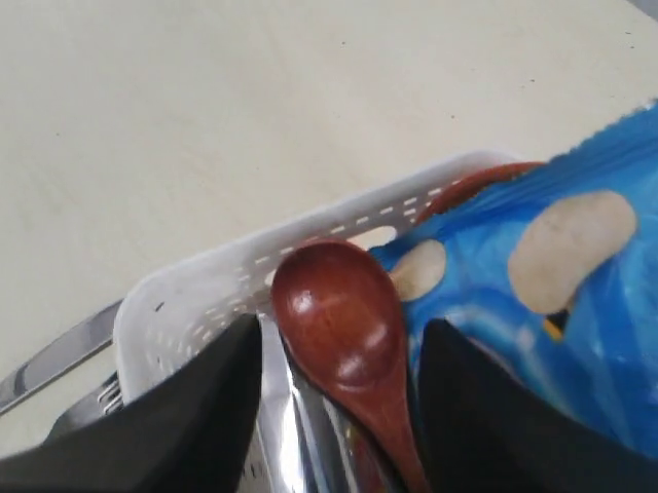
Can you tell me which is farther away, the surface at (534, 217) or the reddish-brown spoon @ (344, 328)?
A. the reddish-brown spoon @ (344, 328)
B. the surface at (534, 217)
A. the reddish-brown spoon @ (344, 328)

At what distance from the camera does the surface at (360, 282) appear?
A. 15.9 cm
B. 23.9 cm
A. 15.9 cm

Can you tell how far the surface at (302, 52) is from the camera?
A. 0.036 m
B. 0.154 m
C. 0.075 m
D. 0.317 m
D. 0.317 m

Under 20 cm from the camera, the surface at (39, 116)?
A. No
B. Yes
A. No

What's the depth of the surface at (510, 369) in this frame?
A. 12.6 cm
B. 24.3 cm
A. 12.6 cm

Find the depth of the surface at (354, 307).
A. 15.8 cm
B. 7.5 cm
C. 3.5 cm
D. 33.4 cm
A. 15.8 cm

